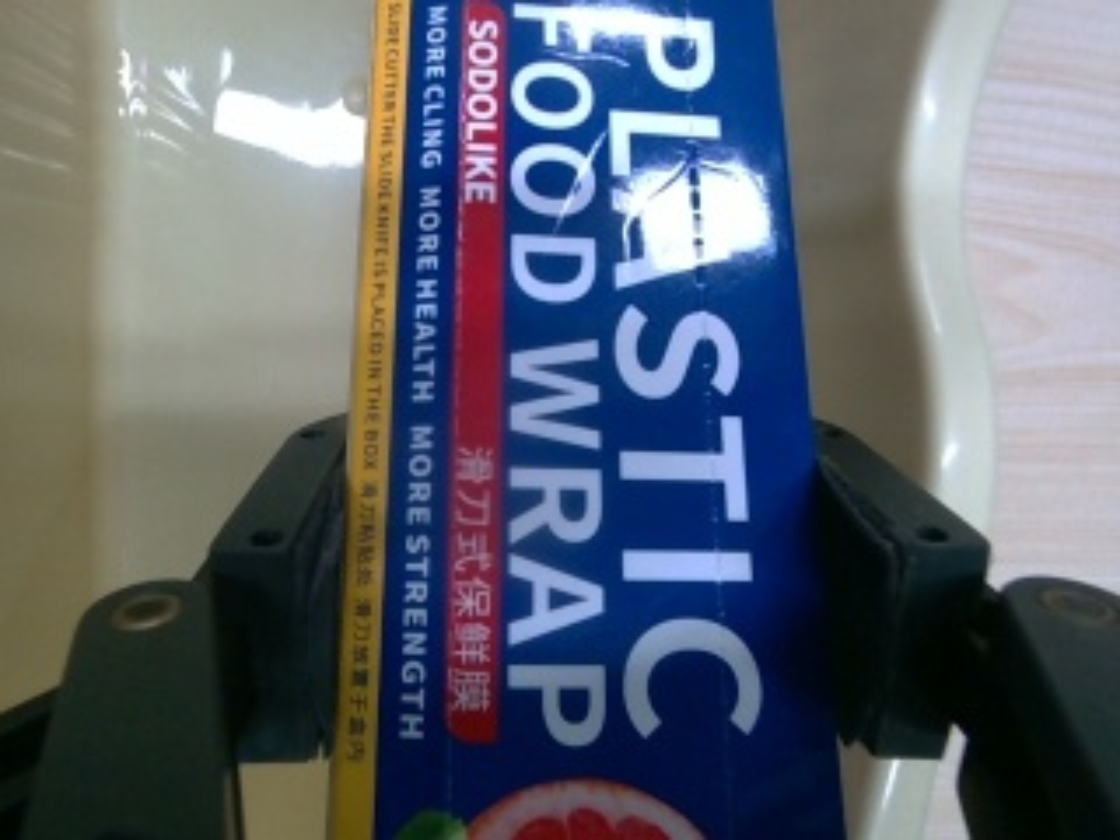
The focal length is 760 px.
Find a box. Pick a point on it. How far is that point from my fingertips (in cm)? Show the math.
Where the fingertips would meet: at (555, 471), depth ~ 11.4 cm
Box: at (586, 656), depth ~ 8.0 cm
Ahead = object depth - fingertip depth = 8.0 - 11.4 = -3.4 cm
Right of the fingertips ~ 0.1 cm
Down from the fingertips ~ 1.7 cm
Straight-line distance = sqrt(ahead**2 + right**2 + down**2) = sqrt((-3.4)**2 + 0.1**2 + 1.7**2) = 3.8 cm
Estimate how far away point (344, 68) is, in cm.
21.6
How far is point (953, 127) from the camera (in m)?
0.10
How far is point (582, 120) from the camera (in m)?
0.10
